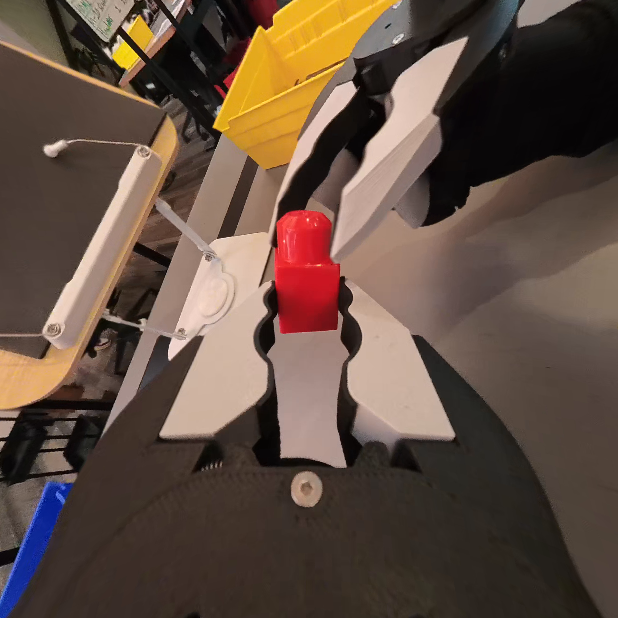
> Point (320, 322) is how far from the camera in inches? Answer in a sentence.
The depth is 5.3 inches.
> Depth reading at point (210, 52) in inches? Tell me briefly.
Roughly 87.2 inches.
> Let me know the depth of point (452, 319). (in inches) Tell me briefly.
Somewhere near 8.8 inches.
> Guess how far point (329, 158) is from the lens. (in inches) Answer in a sentence.
I'd estimate 5.7 inches.
> How much distance lies between point (379, 87) and point (590, 0), point to point in inches? Tell me briefly.
Looks like 5.0 inches.
> What's the 3D distance point (320, 322) to point (329, 158) in inches? Tell me briefly.
approx 3.6 inches
> How far is it from point (457, 547) over to point (452, 319) in inches? Tell me briefly.
About 8.2 inches.
> Which is the more distant of point (590, 0) and point (457, 547)? Tell me briefly.
point (590, 0)
